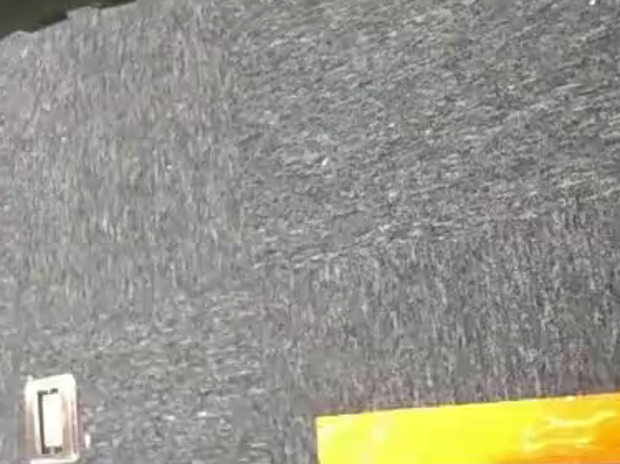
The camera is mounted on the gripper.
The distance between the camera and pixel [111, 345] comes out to 39.8 in.
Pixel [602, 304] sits 22.7 in from the camera.
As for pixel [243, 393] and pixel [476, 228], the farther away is pixel [243, 393].
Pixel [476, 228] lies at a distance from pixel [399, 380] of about 6.9 in.
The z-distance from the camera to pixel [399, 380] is 28.0 in.
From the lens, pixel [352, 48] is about 29.8 in away.
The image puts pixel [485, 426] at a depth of 25.5 in.
